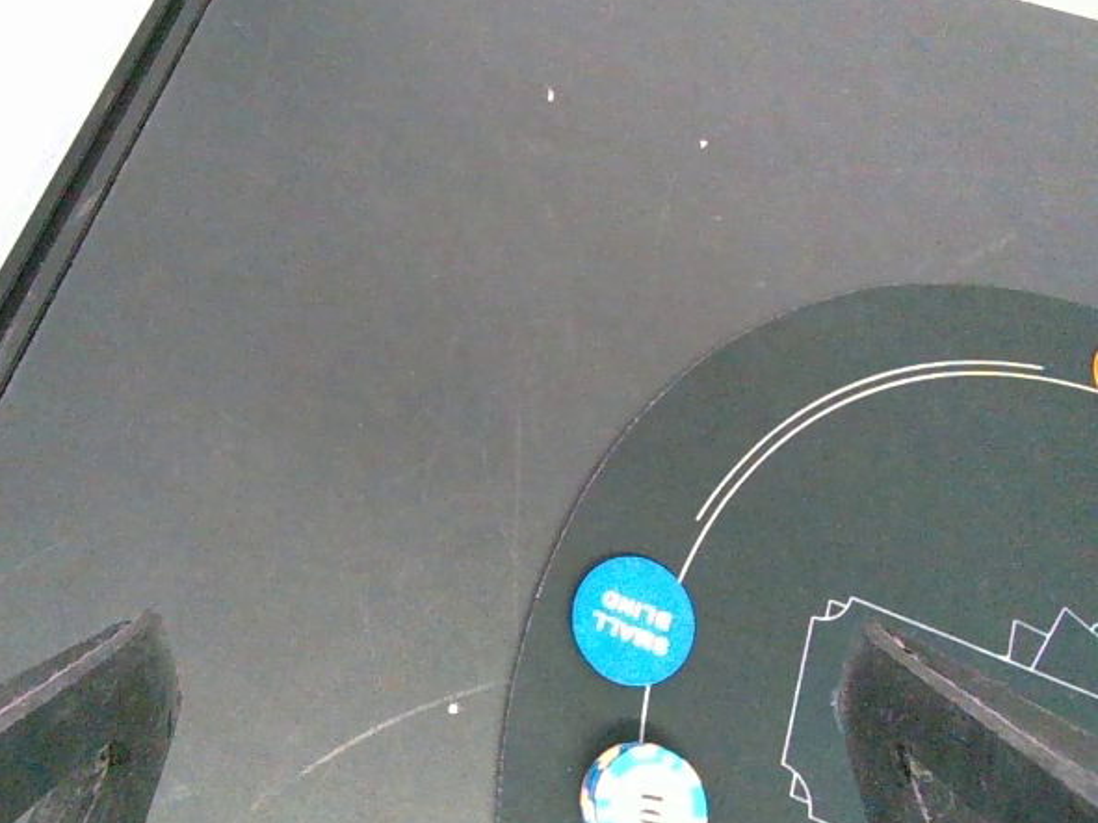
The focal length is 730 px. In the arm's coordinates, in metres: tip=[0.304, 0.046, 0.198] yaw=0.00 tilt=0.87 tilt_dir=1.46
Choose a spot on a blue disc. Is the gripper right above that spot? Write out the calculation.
Blue disc: pixel (634, 612)
Where the gripper would land: (446, 711)
Error right in the image ~ 0.071 m
Error up in the image ~ 0.037 m
Image right, in the arm's axes = (cos(yaw), sin(yaw)) = (cos(0.00), sin(0.00)) = (1.000, 0.000)
Image up, in the arm's axes = (-sin(yaw), cos(yaw)) = (0.000, 1.000)
Move = error right * image right + error up * image up = 0.071 * (1.000, 0.000) + 0.037 * (0.000, 1.000) = (0.071, 0.037) m
Goal = tip + move = (0.304, 0.046) + (0.071, 0.037) = (0.375, 0.083) m
Distance to move = sqrt(0.071**2 + 0.037**2) = 0.080 m
Lined up (within 0.02 m)? 0.080 >= 0.02, so no
